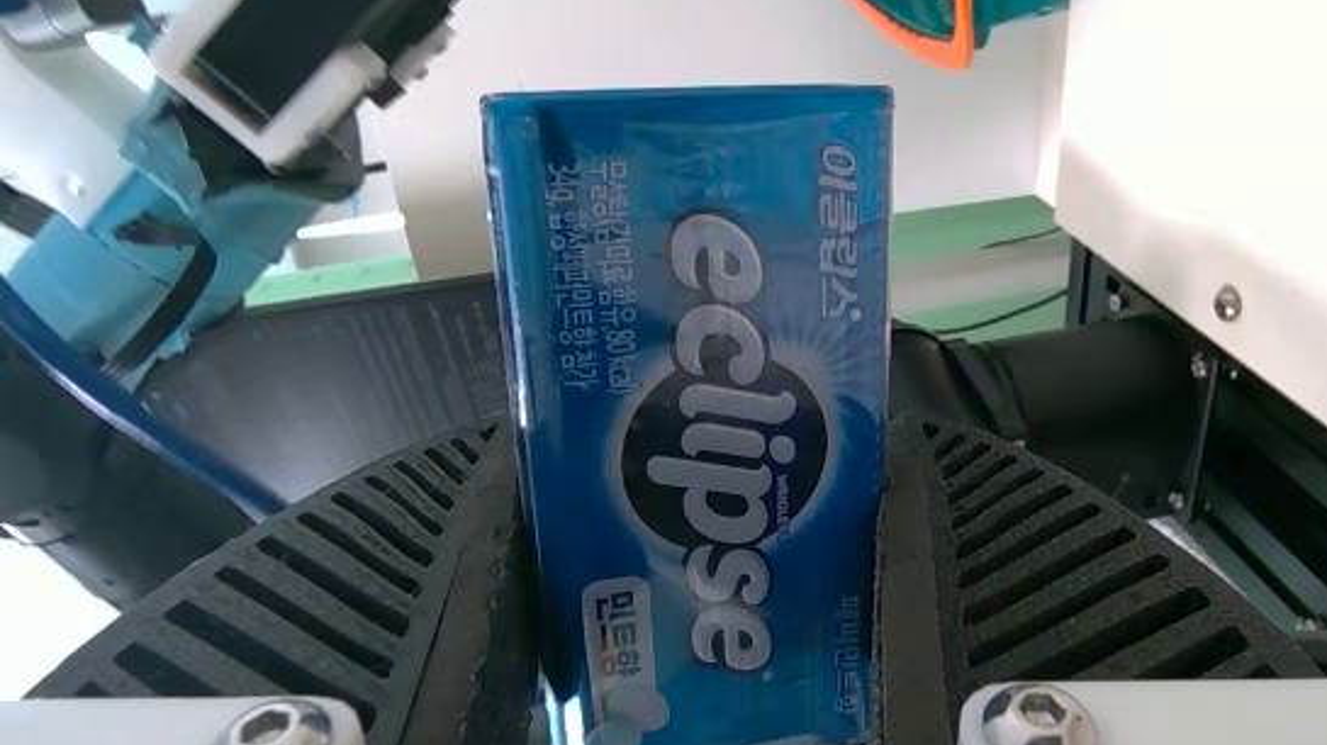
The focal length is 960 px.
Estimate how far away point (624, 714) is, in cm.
10.0
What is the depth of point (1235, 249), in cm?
36.4
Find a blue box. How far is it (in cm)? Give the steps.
Pixel: (690, 234)
Edges: (522, 452), (882, 441)
Apparent size = sqrt((882 - 522)**2 + (452 - 441)**2) = 360 px
True size ~ 3.6 cm
Distance = focal length * true size / apparent size = 960 * 3.6 / 360 = 9.6 cm
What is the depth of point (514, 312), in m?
0.09
